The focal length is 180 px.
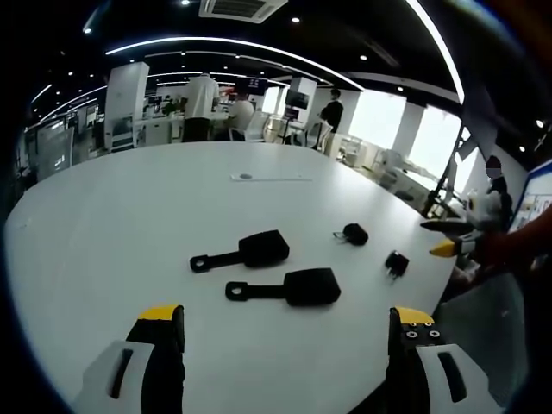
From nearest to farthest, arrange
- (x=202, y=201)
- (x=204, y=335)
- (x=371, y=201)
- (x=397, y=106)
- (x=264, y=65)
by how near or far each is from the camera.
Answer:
(x=204, y=335)
(x=202, y=201)
(x=371, y=201)
(x=397, y=106)
(x=264, y=65)

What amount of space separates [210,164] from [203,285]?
0.504 m

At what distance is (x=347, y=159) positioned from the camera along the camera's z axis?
4.001m

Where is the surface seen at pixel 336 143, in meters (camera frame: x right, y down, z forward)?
(1.258, -1.835, 3.984)

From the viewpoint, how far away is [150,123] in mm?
1974

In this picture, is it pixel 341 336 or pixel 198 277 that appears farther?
pixel 198 277

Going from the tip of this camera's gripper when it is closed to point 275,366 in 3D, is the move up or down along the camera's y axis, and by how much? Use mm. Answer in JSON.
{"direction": "down", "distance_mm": 109}

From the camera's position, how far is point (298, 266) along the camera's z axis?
30.3 centimetres

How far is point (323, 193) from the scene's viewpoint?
22.70 inches

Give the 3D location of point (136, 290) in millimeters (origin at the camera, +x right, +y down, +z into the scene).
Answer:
(-213, 101, 185)

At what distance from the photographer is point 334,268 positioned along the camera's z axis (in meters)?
0.313

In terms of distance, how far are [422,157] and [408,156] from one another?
0.388 metres

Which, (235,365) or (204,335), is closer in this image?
(235,365)

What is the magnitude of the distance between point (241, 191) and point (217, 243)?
0.684 ft

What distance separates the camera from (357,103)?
4349mm

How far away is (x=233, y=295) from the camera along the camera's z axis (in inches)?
8.92

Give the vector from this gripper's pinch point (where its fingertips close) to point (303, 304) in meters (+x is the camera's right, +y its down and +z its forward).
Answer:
(0.023, 0.063, 0.125)

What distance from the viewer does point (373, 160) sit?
3888 mm

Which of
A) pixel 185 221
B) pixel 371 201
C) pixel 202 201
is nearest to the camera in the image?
pixel 185 221

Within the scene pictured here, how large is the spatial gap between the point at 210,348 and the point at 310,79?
6.393 m

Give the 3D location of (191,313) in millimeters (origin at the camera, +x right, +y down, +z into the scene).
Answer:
(-119, 120, 191)

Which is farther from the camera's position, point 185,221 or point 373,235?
point 373,235

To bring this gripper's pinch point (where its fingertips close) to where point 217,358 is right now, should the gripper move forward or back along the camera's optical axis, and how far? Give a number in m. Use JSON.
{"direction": "forward", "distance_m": 0.038}

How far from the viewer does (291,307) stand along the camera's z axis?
0.771ft

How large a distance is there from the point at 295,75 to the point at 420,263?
6.175m

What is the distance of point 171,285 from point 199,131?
8.083 feet

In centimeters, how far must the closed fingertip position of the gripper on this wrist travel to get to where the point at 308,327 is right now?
13.2
